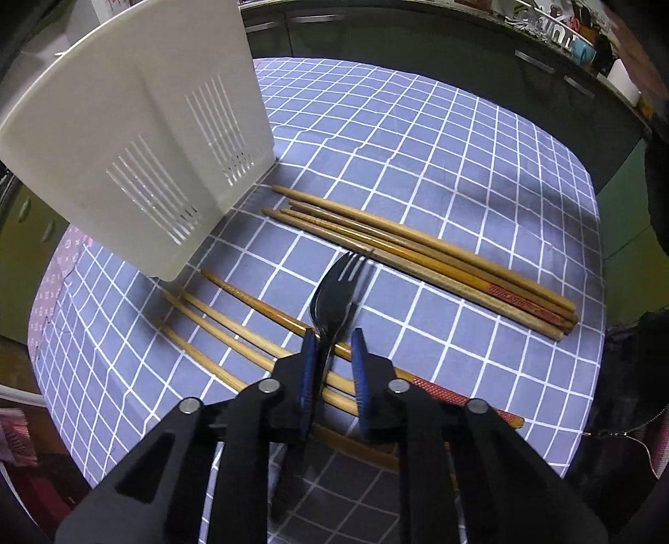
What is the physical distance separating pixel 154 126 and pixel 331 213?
0.12 metres

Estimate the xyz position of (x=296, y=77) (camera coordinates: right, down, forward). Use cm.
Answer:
(-4.7, -26.0, 26.5)

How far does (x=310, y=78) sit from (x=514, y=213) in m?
0.28

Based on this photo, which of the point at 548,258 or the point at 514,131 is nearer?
the point at 548,258

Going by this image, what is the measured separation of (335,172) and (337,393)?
15.2cm

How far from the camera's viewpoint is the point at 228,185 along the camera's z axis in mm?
159

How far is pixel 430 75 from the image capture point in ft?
0.81

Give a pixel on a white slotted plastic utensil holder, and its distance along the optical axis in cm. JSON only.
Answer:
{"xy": [138, 138], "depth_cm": 8.3}

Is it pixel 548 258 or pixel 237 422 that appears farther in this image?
pixel 548 258

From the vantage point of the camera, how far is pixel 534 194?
0.556 ft

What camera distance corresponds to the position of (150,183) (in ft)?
0.34

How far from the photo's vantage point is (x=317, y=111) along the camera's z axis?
0.731 ft

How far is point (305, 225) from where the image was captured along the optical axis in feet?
0.55

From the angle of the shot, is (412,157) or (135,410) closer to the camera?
(135,410)

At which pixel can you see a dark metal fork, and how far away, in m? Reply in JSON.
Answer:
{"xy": [334, 299], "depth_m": 0.140}

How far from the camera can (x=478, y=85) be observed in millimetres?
225

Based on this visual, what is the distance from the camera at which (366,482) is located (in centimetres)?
10.6

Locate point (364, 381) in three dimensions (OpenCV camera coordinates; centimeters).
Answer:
(1.1, 3.8, 8.5)

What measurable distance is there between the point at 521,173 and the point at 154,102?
279mm
